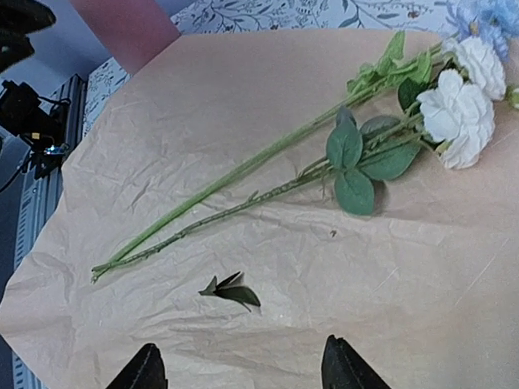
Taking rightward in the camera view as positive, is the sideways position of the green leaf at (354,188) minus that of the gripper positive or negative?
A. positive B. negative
A
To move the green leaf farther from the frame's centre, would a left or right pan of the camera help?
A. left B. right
A
